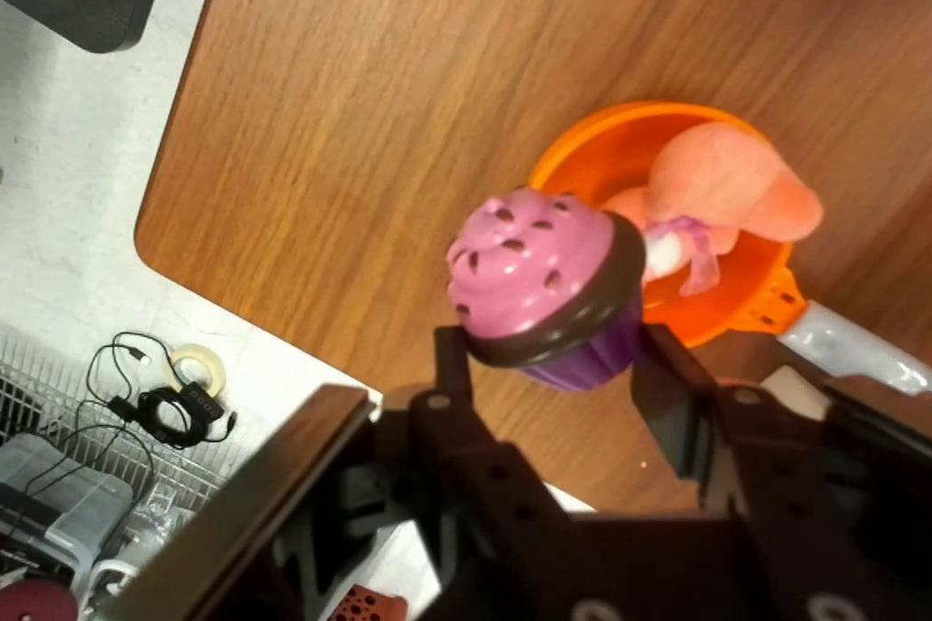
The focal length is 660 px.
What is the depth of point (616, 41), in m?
0.219
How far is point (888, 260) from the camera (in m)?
0.233
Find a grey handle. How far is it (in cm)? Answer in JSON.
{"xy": [842, 348], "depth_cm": 22.5}
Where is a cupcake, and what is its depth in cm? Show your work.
Location: (546, 255)
Edge pixels: (527, 374), (561, 196)
Size in pixels = √((561 − 527)² + (374 − 196)²) = 181 px
Actual size ≈ 4.3 cm
Depth = focal length × actual size ÷ size in pixels = 660 × 4.3 ÷ 181 = 15.7 cm
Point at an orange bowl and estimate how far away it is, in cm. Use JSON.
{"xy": [595, 164], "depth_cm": 22.3}
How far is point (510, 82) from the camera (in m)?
0.230
